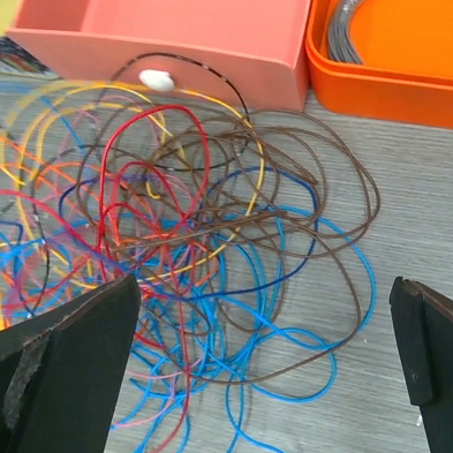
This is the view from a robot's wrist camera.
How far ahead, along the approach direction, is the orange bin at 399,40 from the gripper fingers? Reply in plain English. Roughly 20.9 cm.
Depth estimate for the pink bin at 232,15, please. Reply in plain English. Estimated at 32.2 cm.
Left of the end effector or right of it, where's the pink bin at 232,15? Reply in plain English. The answer is left.
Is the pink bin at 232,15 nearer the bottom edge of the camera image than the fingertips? No.
